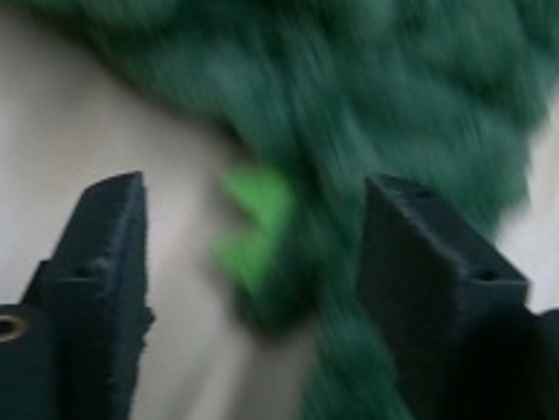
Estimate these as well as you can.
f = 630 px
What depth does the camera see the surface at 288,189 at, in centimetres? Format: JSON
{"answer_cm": 17.8}
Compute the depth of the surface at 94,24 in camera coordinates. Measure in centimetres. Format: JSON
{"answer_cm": 17.1}
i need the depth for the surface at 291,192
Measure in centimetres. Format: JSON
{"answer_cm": 17.8}
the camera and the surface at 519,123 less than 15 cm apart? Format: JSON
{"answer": false}
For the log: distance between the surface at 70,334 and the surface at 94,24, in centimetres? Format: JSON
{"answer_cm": 12.3}
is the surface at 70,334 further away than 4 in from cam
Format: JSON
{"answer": false}
